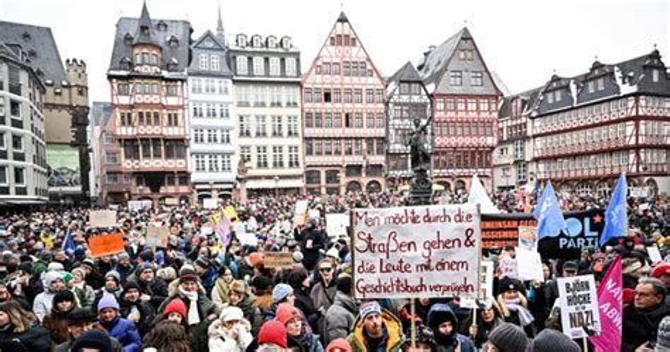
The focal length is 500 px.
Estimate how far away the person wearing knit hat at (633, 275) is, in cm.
564.5
